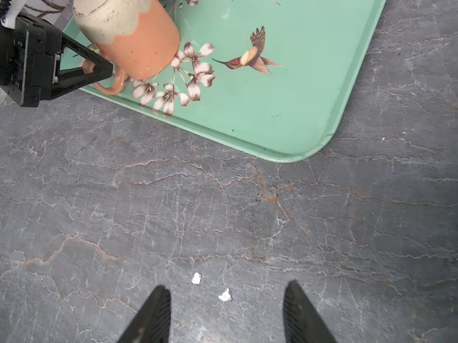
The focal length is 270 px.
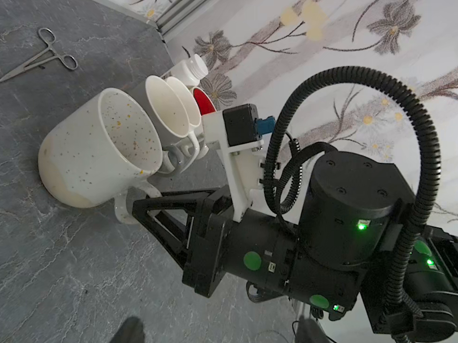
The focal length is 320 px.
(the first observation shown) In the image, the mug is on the left.
